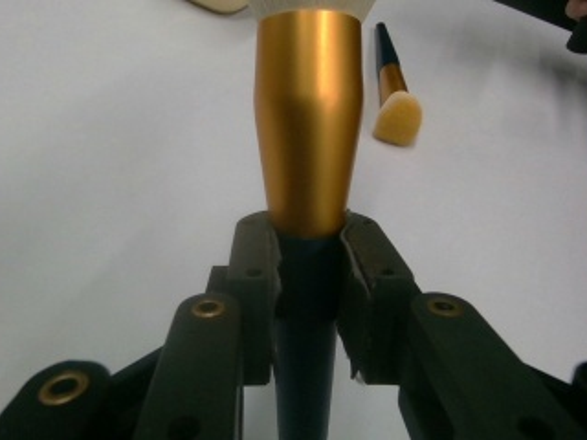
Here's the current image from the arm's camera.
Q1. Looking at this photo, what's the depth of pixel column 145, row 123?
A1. 22.5 cm.

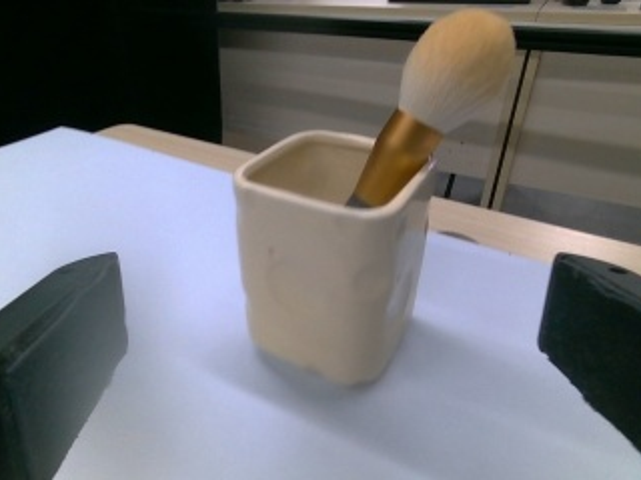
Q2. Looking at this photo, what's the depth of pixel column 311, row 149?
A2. 24.7 cm.

